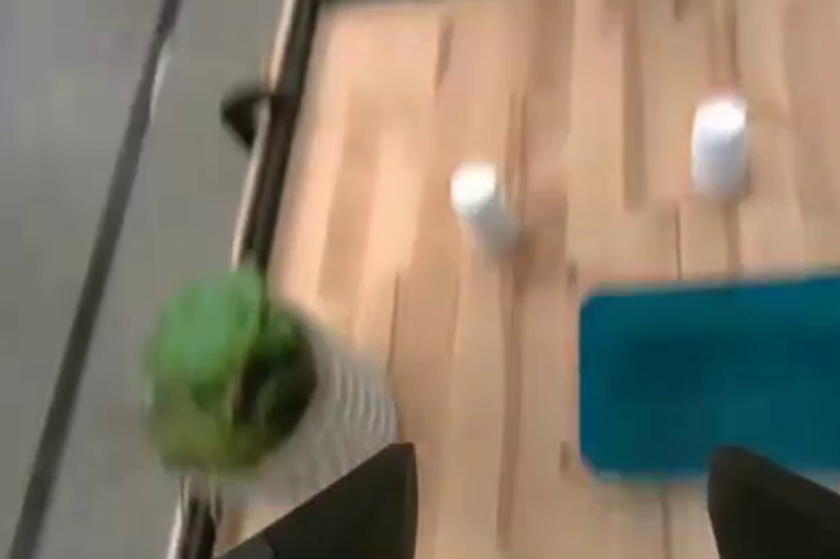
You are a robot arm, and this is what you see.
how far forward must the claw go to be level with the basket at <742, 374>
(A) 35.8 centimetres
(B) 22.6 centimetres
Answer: A
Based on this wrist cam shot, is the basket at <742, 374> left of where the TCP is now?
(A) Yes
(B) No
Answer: B
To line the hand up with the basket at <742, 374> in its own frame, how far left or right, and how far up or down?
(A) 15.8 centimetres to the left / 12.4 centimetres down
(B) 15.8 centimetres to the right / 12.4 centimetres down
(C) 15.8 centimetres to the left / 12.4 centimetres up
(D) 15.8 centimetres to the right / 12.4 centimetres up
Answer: B
